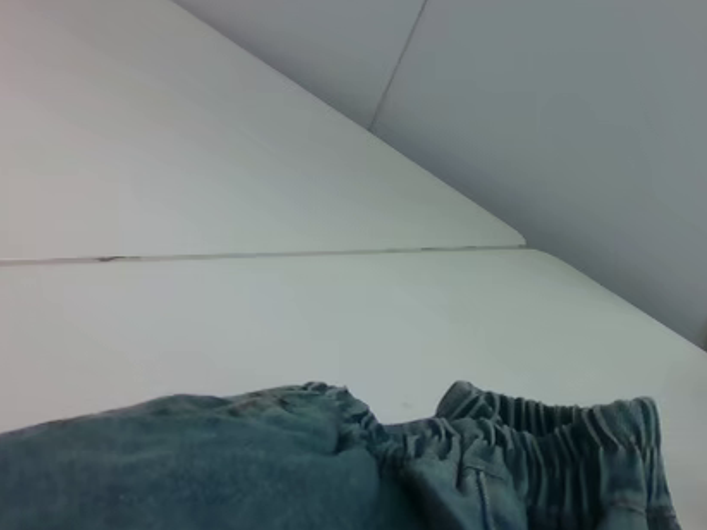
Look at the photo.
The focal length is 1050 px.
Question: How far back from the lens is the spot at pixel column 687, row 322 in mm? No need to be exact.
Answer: About 856 mm from the camera.

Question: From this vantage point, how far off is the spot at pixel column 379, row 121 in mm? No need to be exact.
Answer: The depth is 1013 mm.

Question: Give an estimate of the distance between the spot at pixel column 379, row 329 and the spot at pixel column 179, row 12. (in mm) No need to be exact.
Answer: Estimated: 638 mm.

